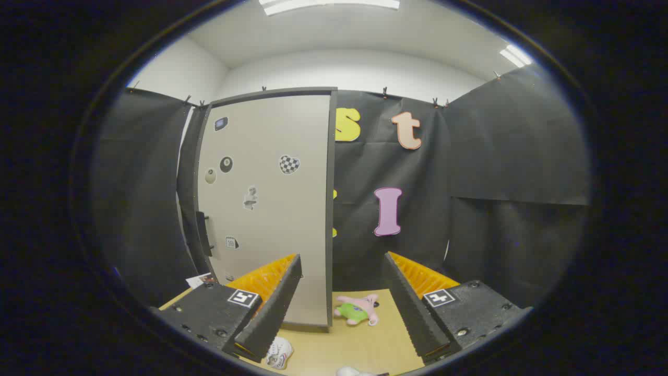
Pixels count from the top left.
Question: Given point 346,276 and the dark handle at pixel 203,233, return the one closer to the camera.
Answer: dark handle at pixel 203,233

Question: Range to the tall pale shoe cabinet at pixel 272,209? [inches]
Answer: 15.1

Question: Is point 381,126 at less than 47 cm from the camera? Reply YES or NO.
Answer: NO

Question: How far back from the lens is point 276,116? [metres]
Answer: 0.367

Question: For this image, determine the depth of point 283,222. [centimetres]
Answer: 38.6

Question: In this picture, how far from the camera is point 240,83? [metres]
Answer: 1.047

